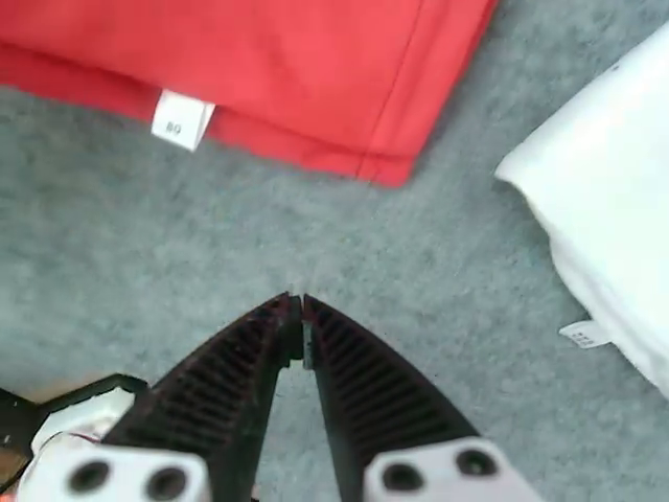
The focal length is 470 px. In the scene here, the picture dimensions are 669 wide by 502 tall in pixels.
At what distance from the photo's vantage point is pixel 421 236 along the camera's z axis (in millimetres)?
193

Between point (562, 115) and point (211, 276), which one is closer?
point (562, 115)

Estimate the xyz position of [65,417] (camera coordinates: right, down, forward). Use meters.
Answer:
(-0.133, 0.087, 0.240)

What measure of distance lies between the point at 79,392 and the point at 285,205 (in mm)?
151

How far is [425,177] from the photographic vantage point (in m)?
0.18

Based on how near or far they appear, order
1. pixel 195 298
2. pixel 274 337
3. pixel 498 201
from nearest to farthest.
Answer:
pixel 274 337 → pixel 498 201 → pixel 195 298

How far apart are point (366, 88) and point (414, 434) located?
0.367 ft

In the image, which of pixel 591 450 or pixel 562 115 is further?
pixel 591 450

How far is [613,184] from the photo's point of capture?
15.7 cm

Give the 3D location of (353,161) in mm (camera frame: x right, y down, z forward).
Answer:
(9, -31, 176)

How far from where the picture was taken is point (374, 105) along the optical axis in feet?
0.53

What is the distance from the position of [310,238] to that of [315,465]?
0.453 feet

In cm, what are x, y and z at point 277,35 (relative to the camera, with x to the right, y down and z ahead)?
(-1.6, -6.7, 15.2)

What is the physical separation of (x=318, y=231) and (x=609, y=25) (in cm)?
12.3

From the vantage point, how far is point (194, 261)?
0.672 ft

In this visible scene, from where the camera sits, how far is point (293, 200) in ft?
0.62

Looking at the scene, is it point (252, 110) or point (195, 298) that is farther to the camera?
point (195, 298)

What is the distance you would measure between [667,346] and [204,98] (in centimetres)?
19.3

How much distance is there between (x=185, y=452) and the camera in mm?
80

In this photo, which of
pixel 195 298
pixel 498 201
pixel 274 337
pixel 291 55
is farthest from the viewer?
pixel 195 298

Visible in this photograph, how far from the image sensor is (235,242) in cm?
19.9

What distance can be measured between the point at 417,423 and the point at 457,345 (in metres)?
0.14

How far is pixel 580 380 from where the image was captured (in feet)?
0.73
